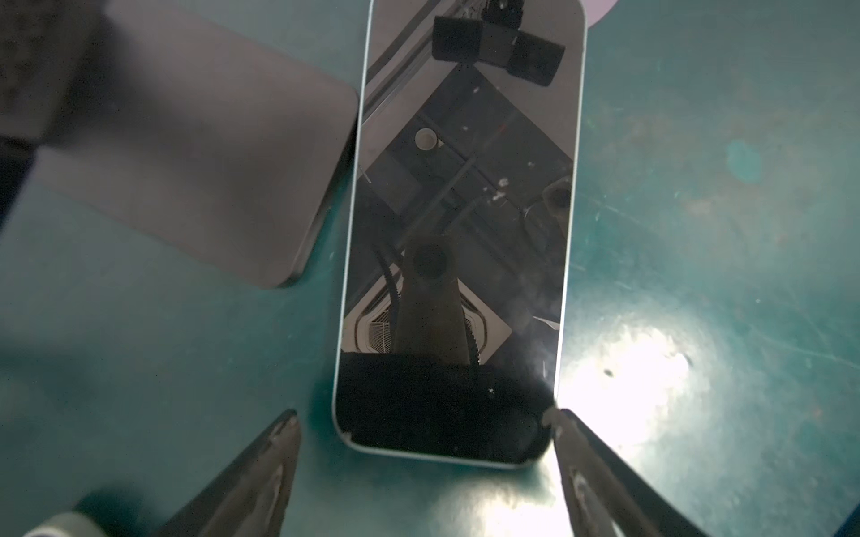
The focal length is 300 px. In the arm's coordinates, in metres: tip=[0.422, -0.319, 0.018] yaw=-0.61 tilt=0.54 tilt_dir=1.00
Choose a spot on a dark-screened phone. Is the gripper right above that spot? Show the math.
Dark-screened phone: at (460, 209)
Spot straight below the gripper: (422, 426)
Gap right in the image: about 0.012 m
Gap up in the image: about 0.066 m
Image right, in the arm's axes = (cos(yaw), sin(yaw)) = (cos(-0.61), sin(-0.61)) = (0.820, -0.573)
Image up, in the arm's axes = (-sin(yaw), cos(yaw)) = (0.573, 0.820)
Move = gap right * image right + gap up * image up = 0.012 * (0.820, -0.573) + 0.066 * (0.573, 0.820) = (0.048, 0.047) m
Target = tip + move = (0.422, -0.319) + (0.048, 0.047) = (0.470, -0.272) m
Distance to move = sqrt(0.048^2 + 0.047^2) = 0.067 m
Lined up (within 0.02 m)? 0.067 >= 0.02, so no
